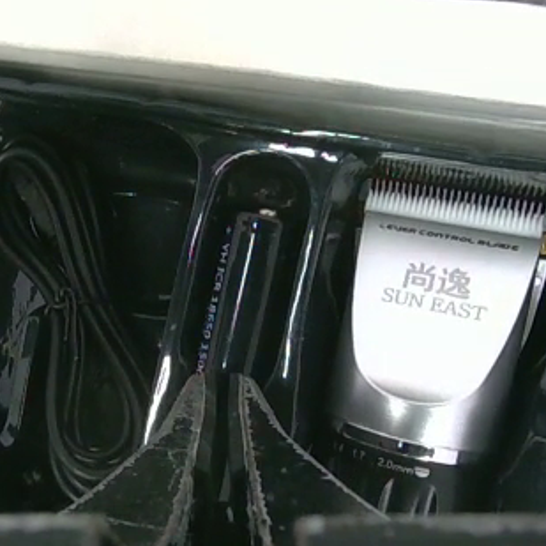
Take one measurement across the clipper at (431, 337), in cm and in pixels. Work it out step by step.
True size ≈ 3.6 cm
Edges: (345, 322), (519, 354)
Size in the image = sqrt((519 - 345)^2 + (354 - 322)^2) = 177 px
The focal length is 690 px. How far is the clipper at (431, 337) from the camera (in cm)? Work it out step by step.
Depth = focal length * true size / size in the image = 690 * 3.6 / 177 = 14.0 cm
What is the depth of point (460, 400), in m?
0.139
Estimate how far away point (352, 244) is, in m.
0.155
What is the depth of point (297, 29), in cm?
13.5
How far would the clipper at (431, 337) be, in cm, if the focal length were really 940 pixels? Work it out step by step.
Depth = focal length * true size / size in the image = 940 * 3.6 / 177 = 19.1 cm
